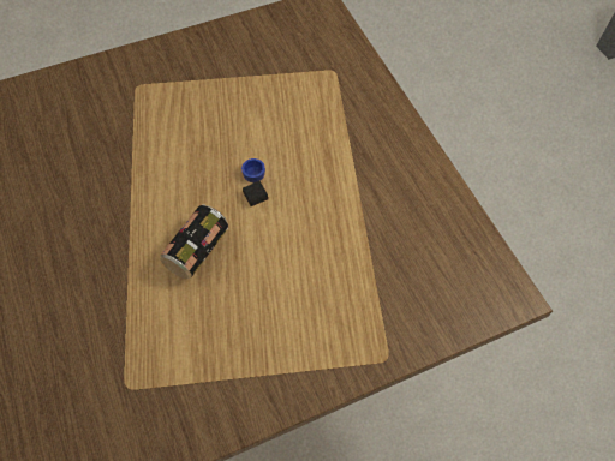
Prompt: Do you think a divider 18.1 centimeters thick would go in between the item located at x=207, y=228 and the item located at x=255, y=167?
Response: no

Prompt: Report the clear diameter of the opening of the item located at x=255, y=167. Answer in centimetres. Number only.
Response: 3.6

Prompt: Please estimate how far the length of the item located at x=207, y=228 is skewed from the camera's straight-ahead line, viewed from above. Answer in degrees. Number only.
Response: 29

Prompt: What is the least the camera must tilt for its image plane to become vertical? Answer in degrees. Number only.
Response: 60

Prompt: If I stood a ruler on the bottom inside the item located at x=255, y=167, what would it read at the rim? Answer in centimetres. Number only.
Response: 1.8

